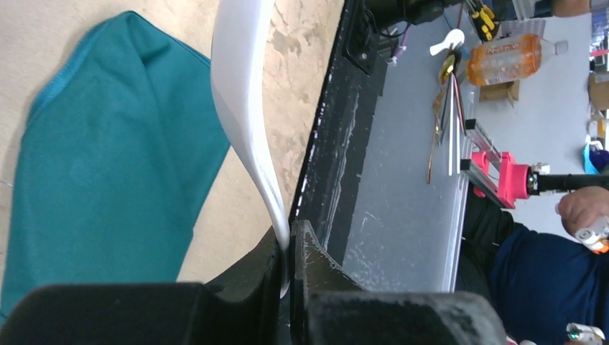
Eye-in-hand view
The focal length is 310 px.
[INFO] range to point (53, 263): 0.208 m.
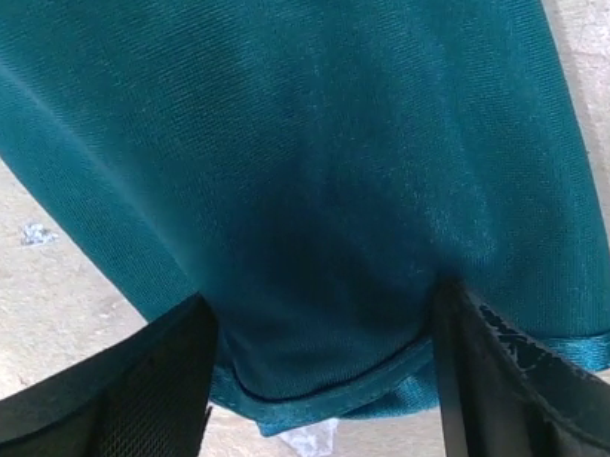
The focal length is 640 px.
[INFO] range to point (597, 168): 0.136 m.
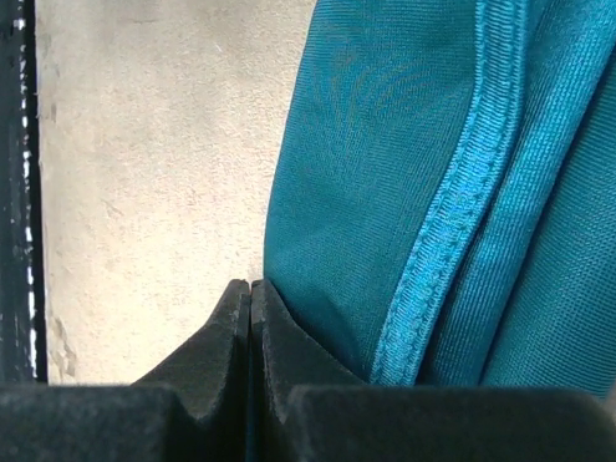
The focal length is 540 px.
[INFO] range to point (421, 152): 0.109 m.
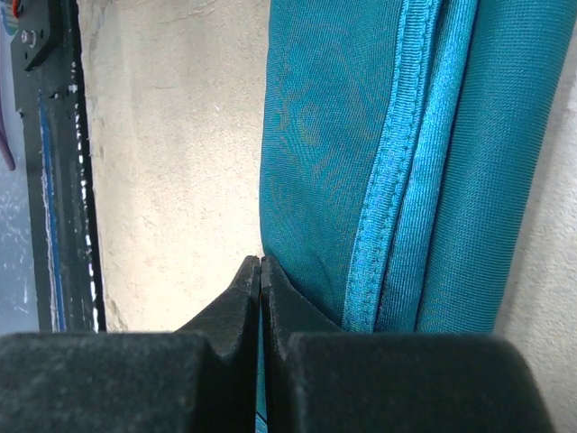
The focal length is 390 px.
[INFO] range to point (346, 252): 0.115 m.
